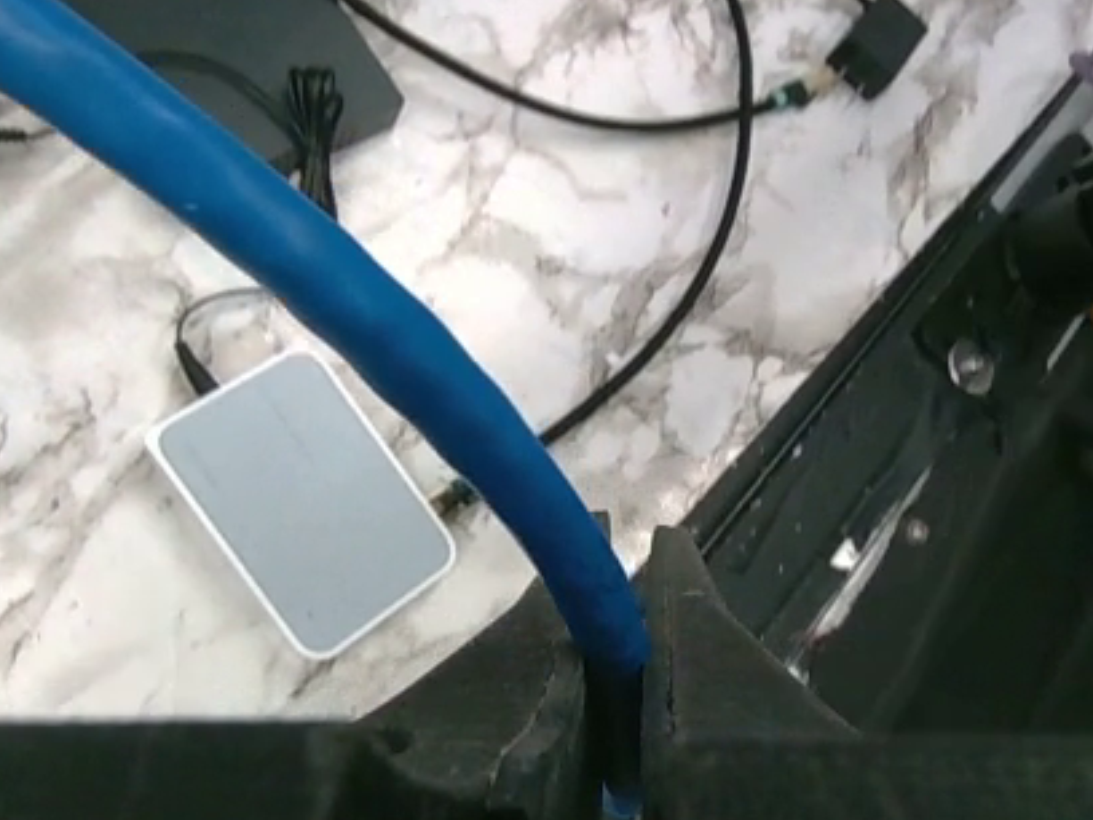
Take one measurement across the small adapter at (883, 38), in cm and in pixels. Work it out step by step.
True size ≈ 5.4 cm
Endpoints: (850, 84), (907, 6)
Size in pixels = √((907 - 850)² + (84 - 6)²) = 97 px
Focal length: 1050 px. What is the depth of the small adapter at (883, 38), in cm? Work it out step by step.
Depth = focal length · true size / size in pixels = 1050 · 5.4 / 97 = 58.5 cm
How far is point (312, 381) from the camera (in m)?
0.395
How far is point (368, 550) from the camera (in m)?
0.390
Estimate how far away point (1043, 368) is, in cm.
58.0
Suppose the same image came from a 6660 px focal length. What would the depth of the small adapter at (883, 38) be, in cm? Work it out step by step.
Depth = focal length · true size / size in pixels = 6660 · 5.4 / 97 = 370.8 cm
